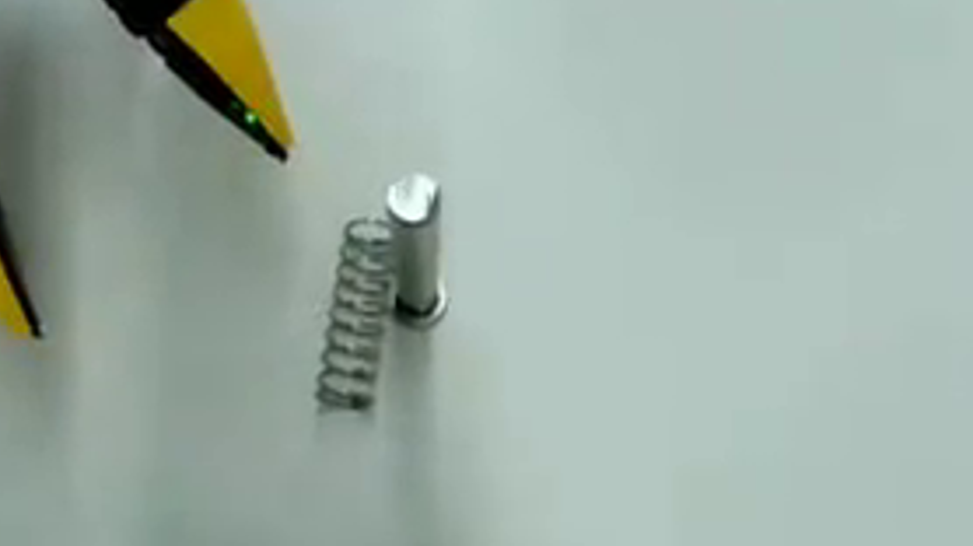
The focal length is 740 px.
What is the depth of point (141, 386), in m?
0.196
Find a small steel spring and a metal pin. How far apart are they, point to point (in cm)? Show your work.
Small steel spring: pixel (351, 365), depth ≈ 19.8 cm
Metal pin: pixel (414, 201), depth ≈ 15.4 cm
Difference across the image ≈ 4.2 cm
Depth difference = 19.8 − 15.4 = 4.4 cm
Distance = √(difference across the image² + depth difference²) = √(4.2² + 4.4²) = 6.1 cm
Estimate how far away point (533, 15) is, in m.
0.251
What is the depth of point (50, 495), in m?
0.184
